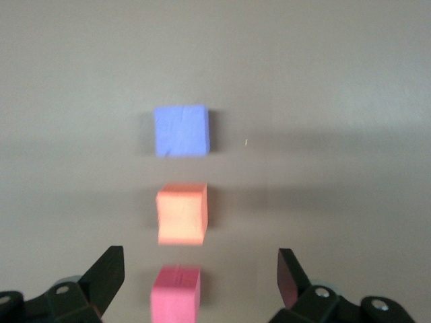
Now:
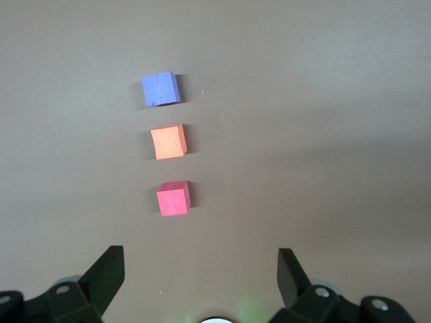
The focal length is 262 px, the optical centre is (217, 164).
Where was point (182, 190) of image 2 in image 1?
[191, 293]
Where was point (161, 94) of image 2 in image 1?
[184, 139]
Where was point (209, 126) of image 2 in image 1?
[248, 195]
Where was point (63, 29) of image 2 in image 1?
[50, 18]
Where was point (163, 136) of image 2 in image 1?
[176, 206]
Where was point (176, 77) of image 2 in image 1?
[210, 115]
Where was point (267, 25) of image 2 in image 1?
[363, 56]
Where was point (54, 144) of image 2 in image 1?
[9, 185]
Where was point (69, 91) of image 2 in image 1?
[44, 110]
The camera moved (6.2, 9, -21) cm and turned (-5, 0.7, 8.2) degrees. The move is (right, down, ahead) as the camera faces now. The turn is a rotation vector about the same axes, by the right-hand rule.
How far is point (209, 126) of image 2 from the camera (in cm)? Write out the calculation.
Match in image 1: (248, 195)
Lens distortion: small
Without the rotation = (248, 195) rotated by (5, -0.7, -8.2) degrees = (247, 168)
Parallax in y = 168 - 126 = 42 px
Pixels from centre = 168 - 164 = 4 px
Depth = (focal length × move down - pixels from centre × move ahead) / parallax = (262 × 9 - 4 × (-21)) / 42 = (2358 - (-84)) / 42 = 2442 / 42 = 58.1 cm
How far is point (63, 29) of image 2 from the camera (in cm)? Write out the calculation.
Match in image 1: (50, 18)
Lens distortion: small
Without the rotation = (50, 18) rotated by (5, -0.7, -8.2) degrees = (15, 13)
Parallax in x = 15 - 63 = -48 px
Pixels from centre = 15 - 217 = -202 px
Depth = (focal length × move right - pixels from centre × move ahead) / parallax = (262 × 6.2 - (-202) × (-21)) / (-48) = (1624.4 - 4242) / (-48) = -2617.6 / (-48) = 54.5 cm
